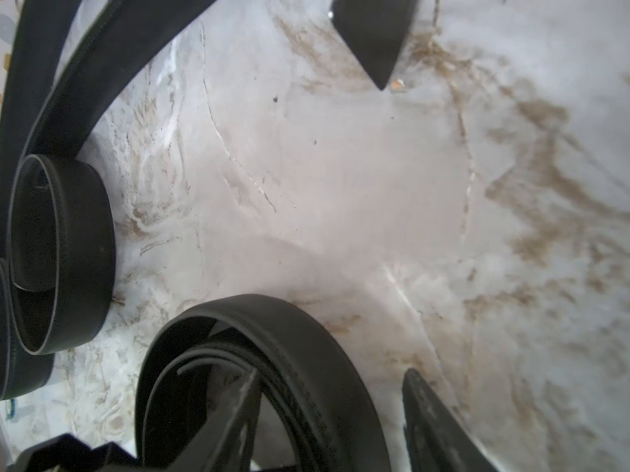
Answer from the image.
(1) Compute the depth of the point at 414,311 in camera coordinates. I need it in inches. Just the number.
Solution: 3.9
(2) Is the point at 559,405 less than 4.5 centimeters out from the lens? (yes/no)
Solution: no
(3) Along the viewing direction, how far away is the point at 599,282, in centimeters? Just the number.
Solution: 6.9
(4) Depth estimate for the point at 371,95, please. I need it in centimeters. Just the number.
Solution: 10.8
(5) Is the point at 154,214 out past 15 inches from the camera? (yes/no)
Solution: no
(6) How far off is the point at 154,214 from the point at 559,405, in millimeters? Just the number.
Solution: 243
